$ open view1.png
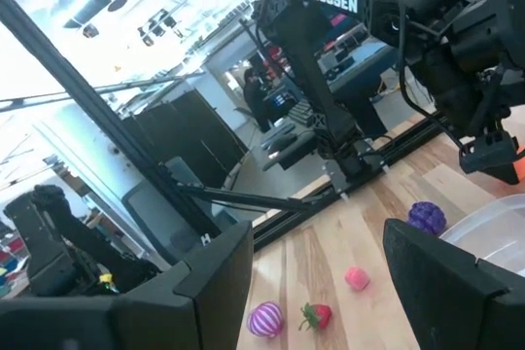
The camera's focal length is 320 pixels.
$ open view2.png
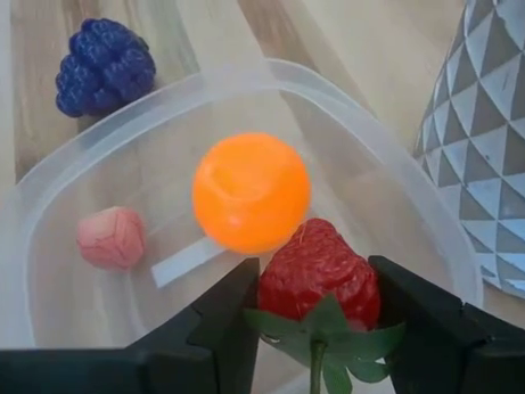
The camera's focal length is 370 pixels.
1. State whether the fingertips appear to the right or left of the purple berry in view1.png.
left
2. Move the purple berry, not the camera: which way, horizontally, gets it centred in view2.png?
right
